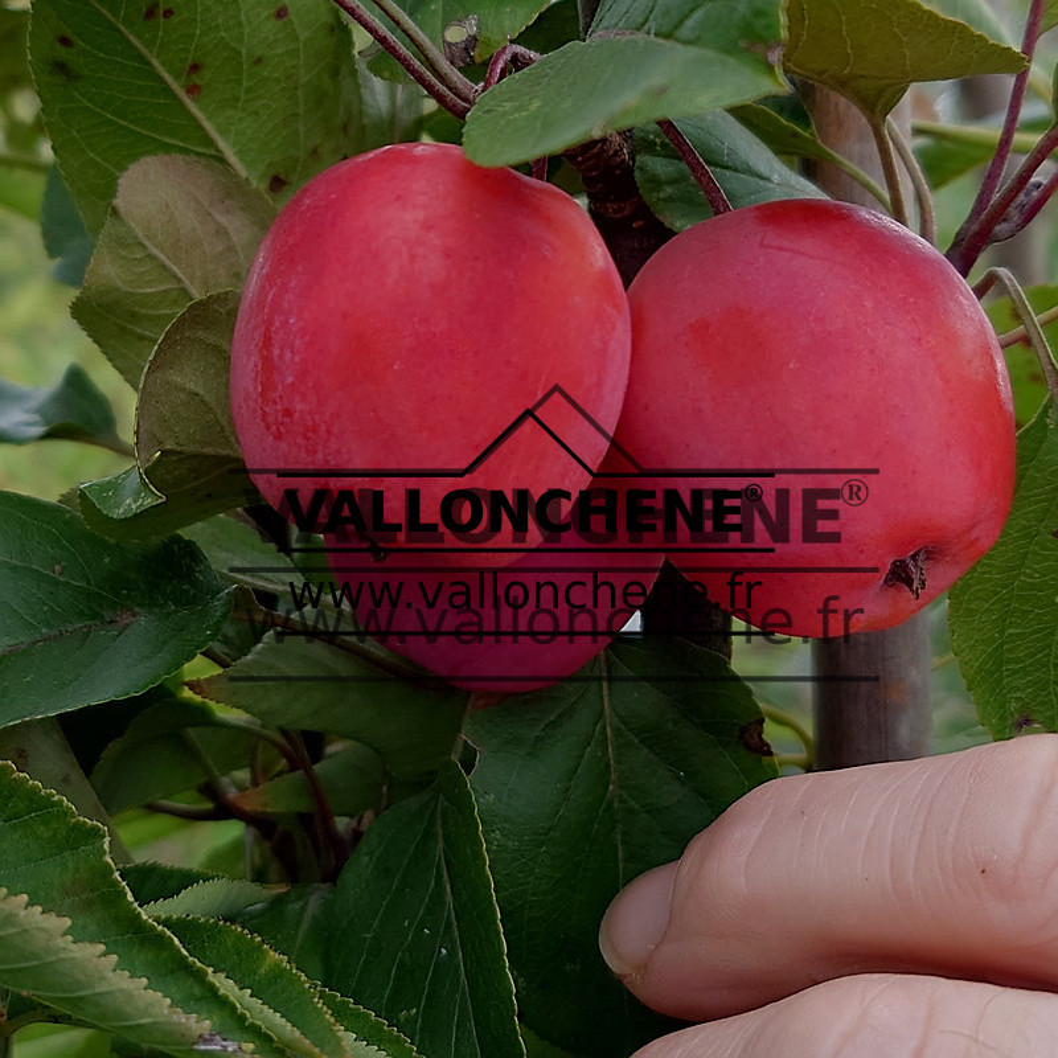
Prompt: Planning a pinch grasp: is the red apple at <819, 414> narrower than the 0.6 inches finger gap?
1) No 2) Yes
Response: 1

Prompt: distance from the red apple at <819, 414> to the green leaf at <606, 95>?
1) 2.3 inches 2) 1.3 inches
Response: 2

